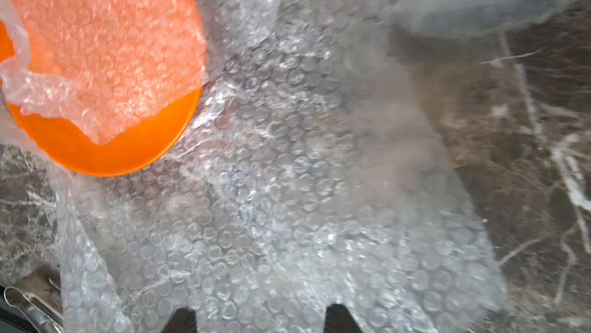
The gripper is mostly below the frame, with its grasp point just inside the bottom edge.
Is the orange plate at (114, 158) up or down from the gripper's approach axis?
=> Down.
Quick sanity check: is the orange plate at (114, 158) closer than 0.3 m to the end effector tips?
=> Yes.
